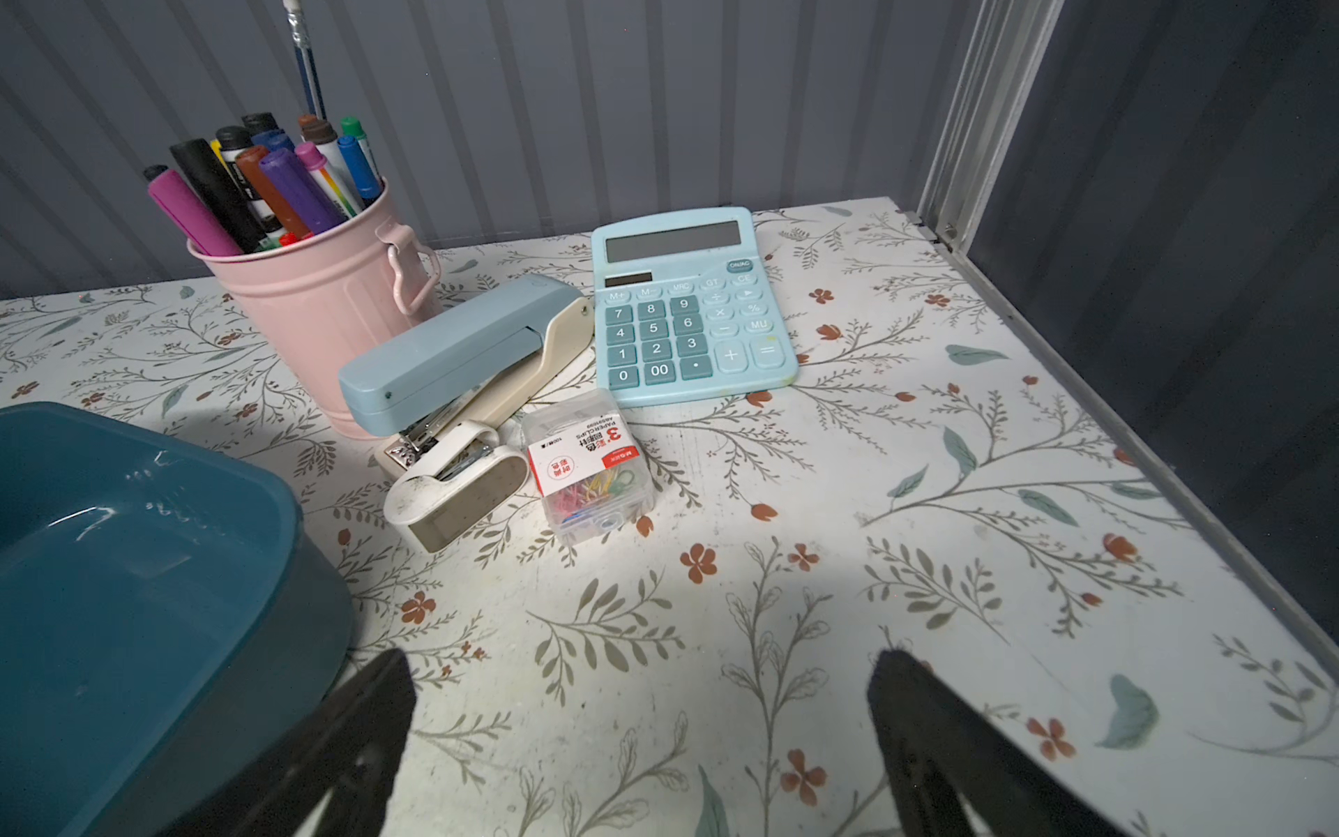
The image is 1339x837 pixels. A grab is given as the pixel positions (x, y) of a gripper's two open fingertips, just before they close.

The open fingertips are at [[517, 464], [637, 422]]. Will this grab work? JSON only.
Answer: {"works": false, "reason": "blocked"}

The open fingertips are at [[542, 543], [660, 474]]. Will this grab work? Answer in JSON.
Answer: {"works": true}

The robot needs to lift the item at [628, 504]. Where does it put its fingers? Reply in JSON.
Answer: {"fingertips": [[515, 447], [667, 466]]}

